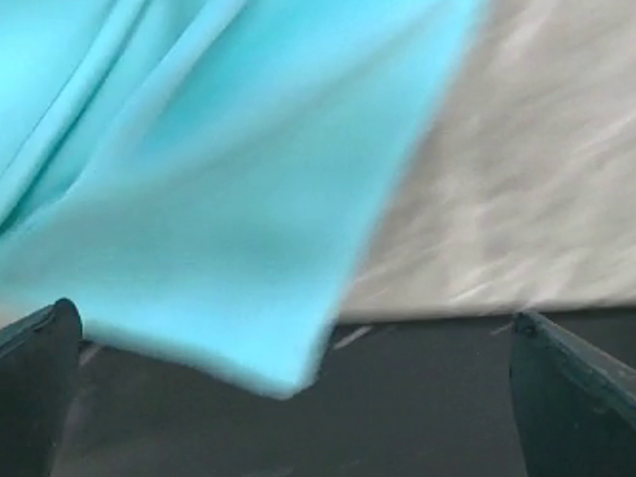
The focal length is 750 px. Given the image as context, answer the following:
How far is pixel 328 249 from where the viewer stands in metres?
0.29

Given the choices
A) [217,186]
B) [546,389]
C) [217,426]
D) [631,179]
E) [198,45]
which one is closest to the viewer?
[546,389]

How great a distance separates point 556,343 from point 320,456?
214 millimetres

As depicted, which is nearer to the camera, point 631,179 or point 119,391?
point 119,391

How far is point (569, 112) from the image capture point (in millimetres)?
315

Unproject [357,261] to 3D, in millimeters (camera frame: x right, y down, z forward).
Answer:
(16, 9, 299)

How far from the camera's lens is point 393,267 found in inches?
12.09

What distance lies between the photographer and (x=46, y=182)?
230 millimetres

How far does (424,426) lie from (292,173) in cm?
13.7

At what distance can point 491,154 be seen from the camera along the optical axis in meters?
0.31

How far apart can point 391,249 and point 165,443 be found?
0.382 ft

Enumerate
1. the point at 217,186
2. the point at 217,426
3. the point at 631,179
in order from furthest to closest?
the point at 631,179, the point at 217,426, the point at 217,186

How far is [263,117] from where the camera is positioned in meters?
0.26

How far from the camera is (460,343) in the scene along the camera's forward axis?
33.2 centimetres

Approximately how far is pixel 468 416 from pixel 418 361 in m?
0.04

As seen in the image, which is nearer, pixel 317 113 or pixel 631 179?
pixel 317 113

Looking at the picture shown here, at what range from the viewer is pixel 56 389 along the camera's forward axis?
0.454ft

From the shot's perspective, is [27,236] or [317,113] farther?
[317,113]

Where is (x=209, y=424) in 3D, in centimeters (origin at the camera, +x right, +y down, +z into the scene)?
(-4.2, 7.3, 29.4)

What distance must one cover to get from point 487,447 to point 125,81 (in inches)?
9.45

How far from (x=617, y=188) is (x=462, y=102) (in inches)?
3.81

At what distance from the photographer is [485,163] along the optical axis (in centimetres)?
30.8

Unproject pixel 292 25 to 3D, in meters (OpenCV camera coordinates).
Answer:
(-0.009, -0.073, 0.256)
